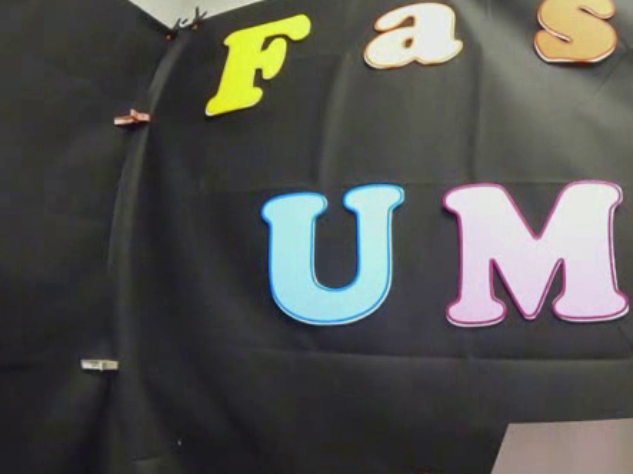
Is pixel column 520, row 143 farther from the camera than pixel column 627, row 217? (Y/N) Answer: Y
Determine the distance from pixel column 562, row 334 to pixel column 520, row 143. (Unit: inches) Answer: Approximately 18.0 in
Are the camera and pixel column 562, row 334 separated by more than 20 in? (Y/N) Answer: Y
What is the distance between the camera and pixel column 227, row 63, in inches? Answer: Approximately 50.4 in
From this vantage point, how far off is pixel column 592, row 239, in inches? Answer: Approximately 30.5 in
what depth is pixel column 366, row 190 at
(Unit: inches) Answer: Approximately 38.9 in
